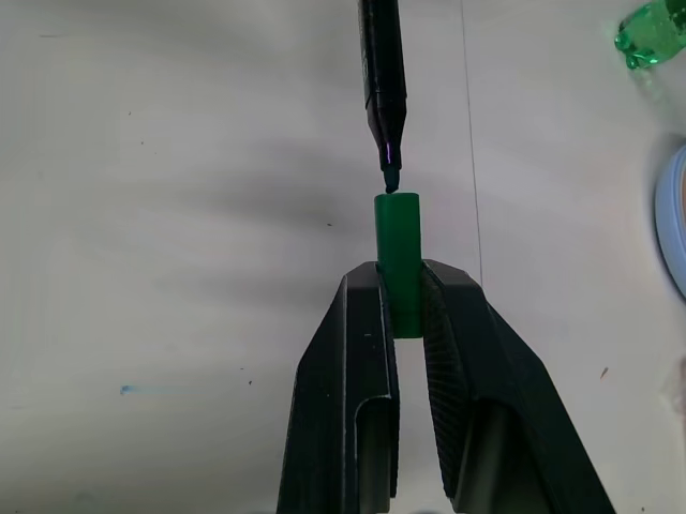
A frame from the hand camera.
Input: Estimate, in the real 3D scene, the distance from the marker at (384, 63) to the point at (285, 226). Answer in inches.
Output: 4.6 in.
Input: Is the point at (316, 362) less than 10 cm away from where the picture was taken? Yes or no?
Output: Yes.
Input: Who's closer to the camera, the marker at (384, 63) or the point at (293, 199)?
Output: The marker at (384, 63).
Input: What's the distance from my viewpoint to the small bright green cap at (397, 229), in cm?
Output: 9.6 cm.
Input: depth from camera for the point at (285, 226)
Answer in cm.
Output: 21.6 cm.
